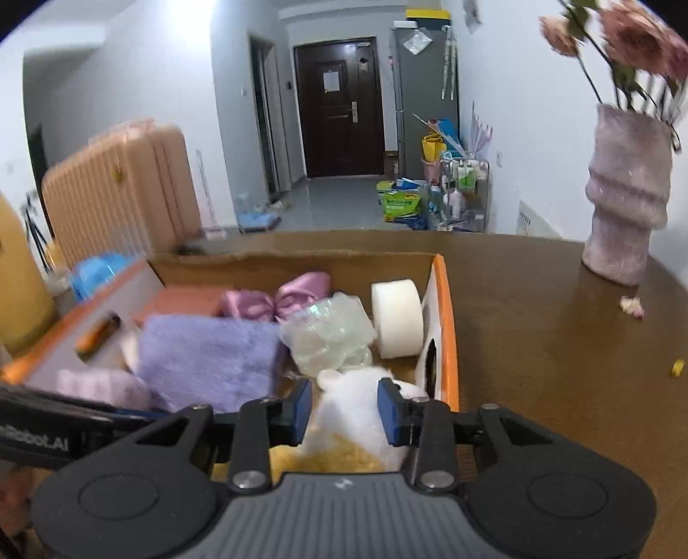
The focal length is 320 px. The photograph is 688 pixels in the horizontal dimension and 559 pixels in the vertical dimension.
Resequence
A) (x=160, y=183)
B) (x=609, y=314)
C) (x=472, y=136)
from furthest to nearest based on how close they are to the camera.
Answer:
(x=472, y=136), (x=160, y=183), (x=609, y=314)

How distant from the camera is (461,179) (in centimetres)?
158.0

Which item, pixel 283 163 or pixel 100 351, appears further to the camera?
pixel 283 163

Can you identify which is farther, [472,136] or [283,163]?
[283,163]

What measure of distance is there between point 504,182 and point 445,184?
562mm

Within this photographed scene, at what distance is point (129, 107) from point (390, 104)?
10.596 ft

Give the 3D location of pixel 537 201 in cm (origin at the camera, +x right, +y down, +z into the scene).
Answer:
(74.3, -42.3, 102.6)

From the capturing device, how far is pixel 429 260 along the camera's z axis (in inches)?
10.25

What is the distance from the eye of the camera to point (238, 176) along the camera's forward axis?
2649mm

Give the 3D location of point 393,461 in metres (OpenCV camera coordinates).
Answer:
(0.022, 0.069, 0.135)

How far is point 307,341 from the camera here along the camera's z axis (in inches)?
8.31

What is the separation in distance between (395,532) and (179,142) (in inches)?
23.05

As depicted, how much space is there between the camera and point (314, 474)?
0.194ft

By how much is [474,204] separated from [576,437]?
1.844m

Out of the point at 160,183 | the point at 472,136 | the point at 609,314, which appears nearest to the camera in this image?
the point at 609,314

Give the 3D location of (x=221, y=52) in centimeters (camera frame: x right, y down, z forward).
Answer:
(-106.8, -222.9, 192.8)

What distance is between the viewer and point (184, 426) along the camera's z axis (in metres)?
0.081

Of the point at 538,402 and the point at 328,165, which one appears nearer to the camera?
the point at 538,402

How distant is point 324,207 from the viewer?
317.0 centimetres

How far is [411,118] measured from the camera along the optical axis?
2.366 metres

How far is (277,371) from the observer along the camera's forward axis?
0.234m

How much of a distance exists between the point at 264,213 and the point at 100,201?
267.1cm

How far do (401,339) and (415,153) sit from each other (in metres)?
2.784
